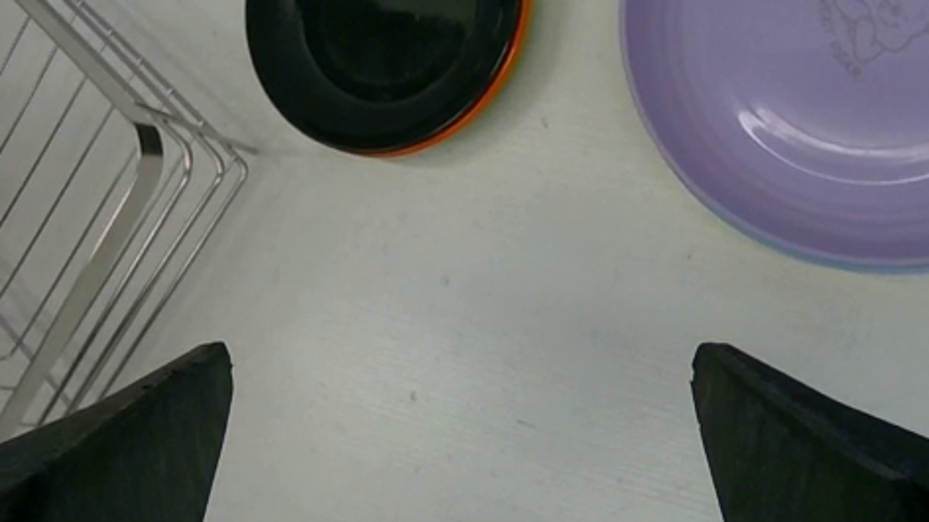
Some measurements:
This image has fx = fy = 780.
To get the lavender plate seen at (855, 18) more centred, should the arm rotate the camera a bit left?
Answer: No.
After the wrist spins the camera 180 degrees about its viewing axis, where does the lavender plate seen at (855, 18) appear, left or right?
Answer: Left.
